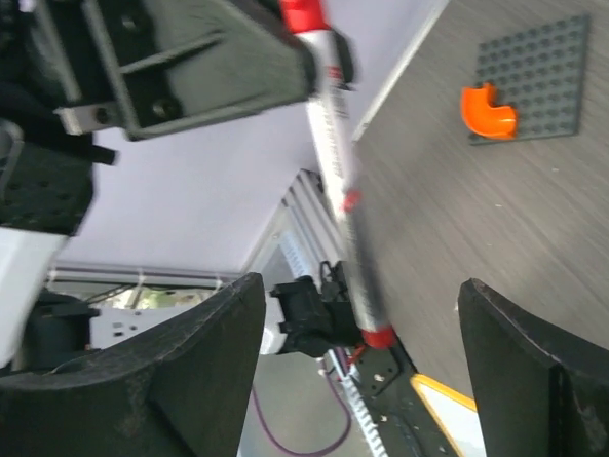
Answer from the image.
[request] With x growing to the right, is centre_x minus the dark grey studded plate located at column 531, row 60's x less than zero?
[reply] yes
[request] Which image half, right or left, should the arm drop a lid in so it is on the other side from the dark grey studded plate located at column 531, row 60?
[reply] left
